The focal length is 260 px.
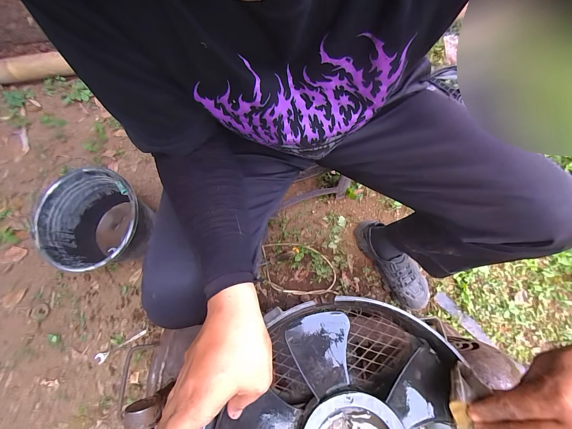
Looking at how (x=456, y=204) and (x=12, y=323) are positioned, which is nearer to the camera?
(x=456, y=204)

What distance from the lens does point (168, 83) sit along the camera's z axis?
0.256 m

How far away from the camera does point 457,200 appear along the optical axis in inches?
16.61

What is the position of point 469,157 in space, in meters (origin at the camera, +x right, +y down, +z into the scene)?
(0.277, -0.086, 0.394)

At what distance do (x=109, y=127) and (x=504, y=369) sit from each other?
1.160 m

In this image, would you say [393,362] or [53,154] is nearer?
[393,362]

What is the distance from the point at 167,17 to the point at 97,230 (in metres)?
0.804

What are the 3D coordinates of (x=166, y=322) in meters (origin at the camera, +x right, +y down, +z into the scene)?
(-0.163, 0.148, 0.358)

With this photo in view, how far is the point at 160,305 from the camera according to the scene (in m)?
0.362

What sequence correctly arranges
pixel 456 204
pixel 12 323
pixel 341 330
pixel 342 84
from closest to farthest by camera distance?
pixel 342 84 < pixel 341 330 < pixel 456 204 < pixel 12 323

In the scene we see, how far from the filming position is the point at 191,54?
0.228m

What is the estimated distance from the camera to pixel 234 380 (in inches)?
9.08

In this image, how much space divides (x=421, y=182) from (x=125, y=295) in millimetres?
887

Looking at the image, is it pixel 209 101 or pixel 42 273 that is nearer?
pixel 209 101

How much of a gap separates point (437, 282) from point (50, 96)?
1389 mm

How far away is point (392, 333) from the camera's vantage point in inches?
13.45

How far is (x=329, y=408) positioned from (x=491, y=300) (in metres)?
0.776

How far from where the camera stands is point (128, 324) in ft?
2.635

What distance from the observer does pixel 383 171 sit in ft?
1.534

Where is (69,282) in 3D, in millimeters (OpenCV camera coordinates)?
(-677, 211, 819)

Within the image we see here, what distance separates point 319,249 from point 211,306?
0.611 m

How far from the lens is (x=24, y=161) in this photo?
0.817m

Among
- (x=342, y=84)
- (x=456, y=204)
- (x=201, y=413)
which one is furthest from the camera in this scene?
(x=456, y=204)
